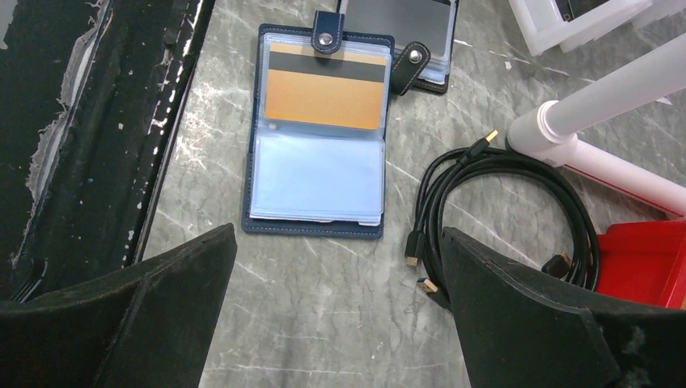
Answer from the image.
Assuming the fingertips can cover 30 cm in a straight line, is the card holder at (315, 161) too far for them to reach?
no

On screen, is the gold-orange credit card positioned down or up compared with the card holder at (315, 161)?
up

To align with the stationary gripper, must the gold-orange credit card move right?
yes

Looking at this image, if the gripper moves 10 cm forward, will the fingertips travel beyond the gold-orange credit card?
no

